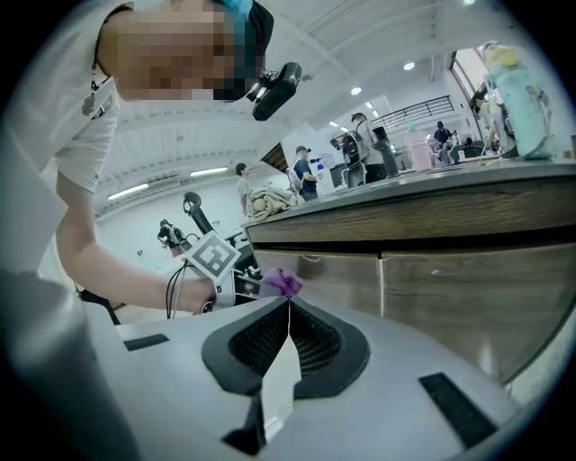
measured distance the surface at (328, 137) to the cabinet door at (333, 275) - 360.5 cm.
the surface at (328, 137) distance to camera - 288.0 cm.
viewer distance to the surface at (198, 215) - 95.5 cm.
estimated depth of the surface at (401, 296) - 15.9 cm.
